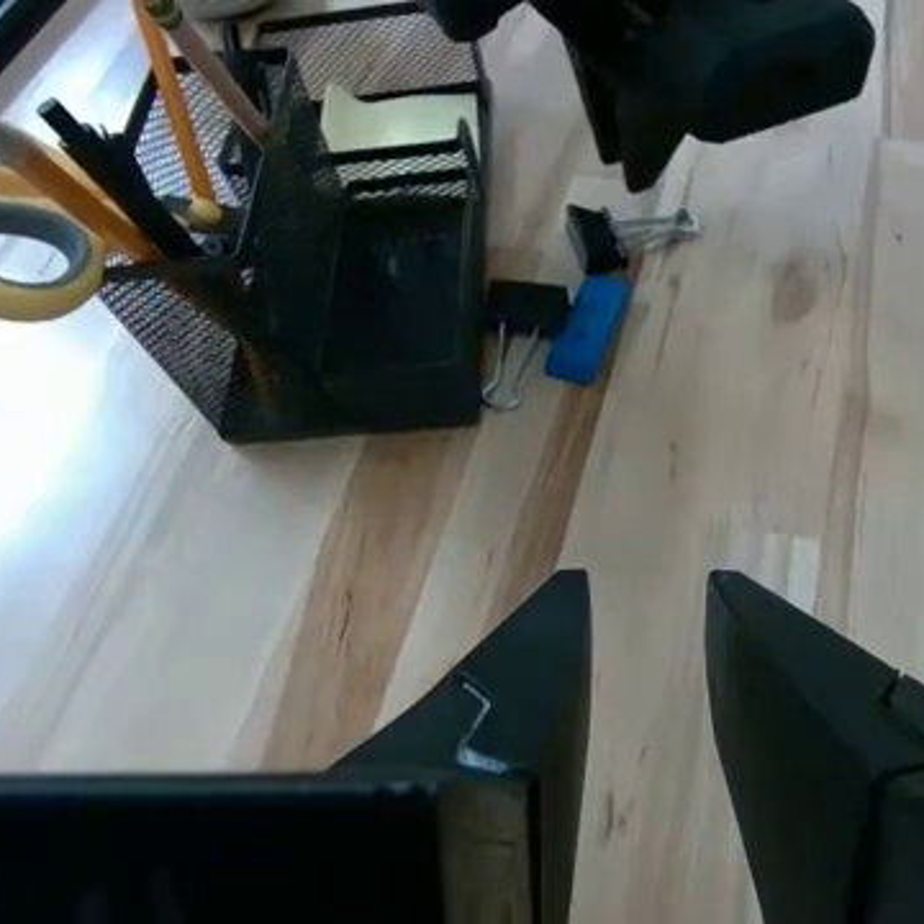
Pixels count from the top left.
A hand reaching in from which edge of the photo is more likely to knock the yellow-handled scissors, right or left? Left.
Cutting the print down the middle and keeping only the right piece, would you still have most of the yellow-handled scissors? No.
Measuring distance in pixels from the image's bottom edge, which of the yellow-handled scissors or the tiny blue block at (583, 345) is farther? The yellow-handled scissors.
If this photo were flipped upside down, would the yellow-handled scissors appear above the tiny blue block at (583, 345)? No.
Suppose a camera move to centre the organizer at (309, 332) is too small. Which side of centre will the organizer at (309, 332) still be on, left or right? Left.
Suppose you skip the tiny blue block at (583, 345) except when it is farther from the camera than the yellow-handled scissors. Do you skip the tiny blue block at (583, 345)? No.
